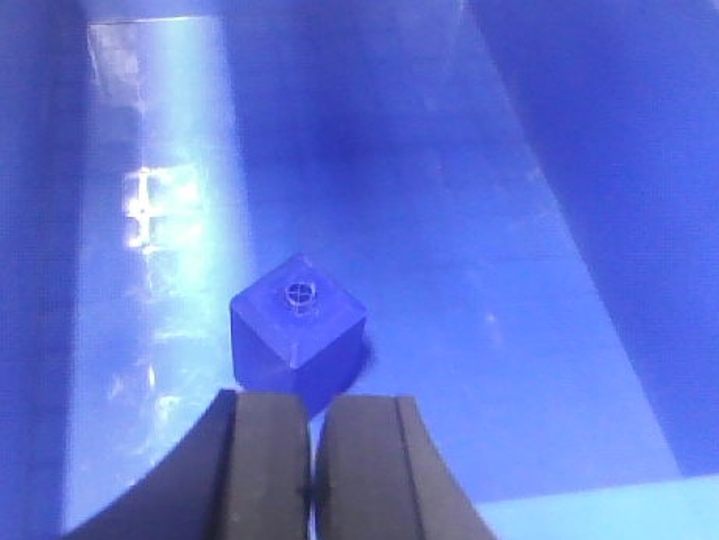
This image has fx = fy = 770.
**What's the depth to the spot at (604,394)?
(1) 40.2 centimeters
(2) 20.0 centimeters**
(1)

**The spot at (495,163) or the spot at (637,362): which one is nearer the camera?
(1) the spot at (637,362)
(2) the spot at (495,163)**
(1)

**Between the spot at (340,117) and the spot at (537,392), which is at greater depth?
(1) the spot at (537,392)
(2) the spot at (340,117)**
(2)

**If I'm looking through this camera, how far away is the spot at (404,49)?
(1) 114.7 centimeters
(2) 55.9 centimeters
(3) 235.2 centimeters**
(2)

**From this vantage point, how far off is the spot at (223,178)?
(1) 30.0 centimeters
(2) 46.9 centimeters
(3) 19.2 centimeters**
(2)

